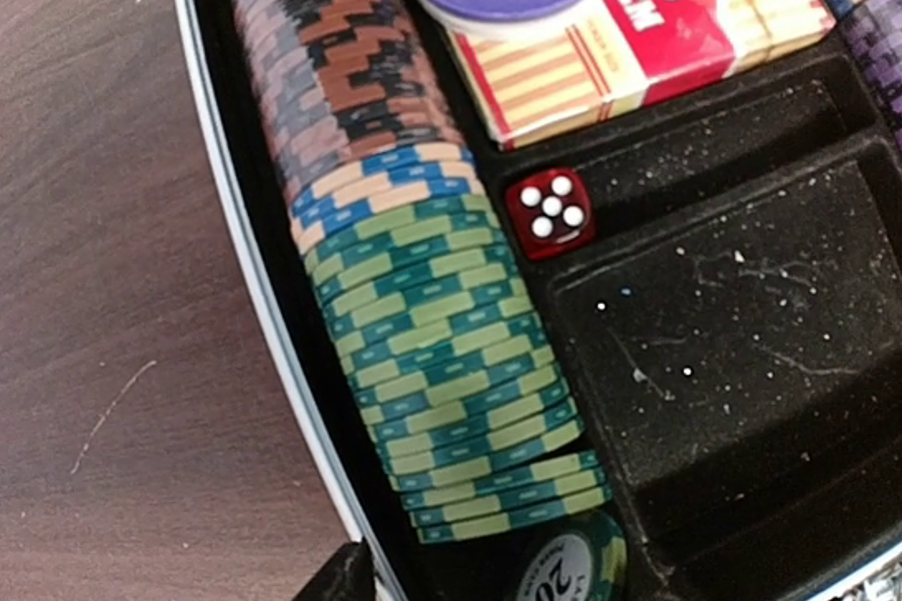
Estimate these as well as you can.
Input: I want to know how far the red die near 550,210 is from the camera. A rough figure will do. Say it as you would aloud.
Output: eleven centimetres
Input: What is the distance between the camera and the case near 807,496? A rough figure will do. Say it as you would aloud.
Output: eleven centimetres
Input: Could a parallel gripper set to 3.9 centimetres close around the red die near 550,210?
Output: yep
